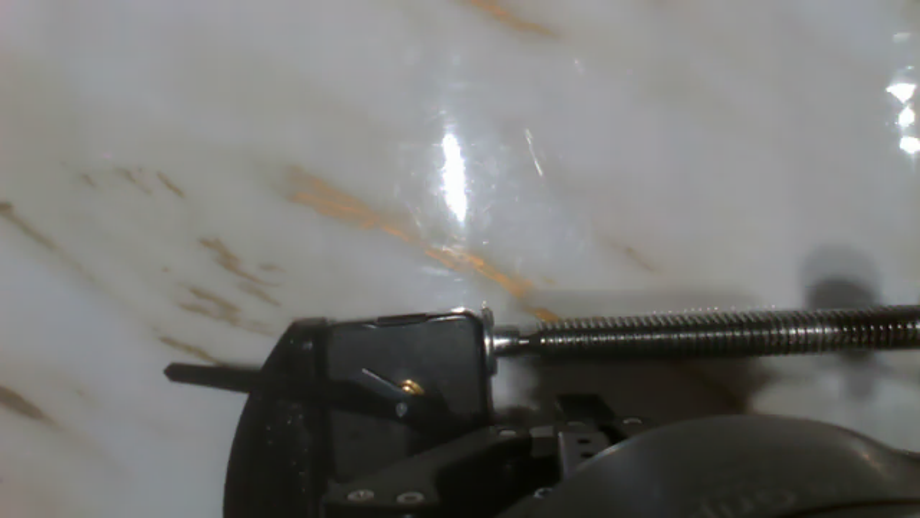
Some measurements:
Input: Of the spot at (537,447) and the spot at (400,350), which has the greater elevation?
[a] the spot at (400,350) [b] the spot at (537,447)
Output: b
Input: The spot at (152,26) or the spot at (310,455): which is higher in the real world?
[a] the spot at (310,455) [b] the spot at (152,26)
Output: a
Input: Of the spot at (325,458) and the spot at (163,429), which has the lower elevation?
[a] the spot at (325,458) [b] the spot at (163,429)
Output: b
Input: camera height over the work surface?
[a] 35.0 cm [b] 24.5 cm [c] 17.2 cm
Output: b
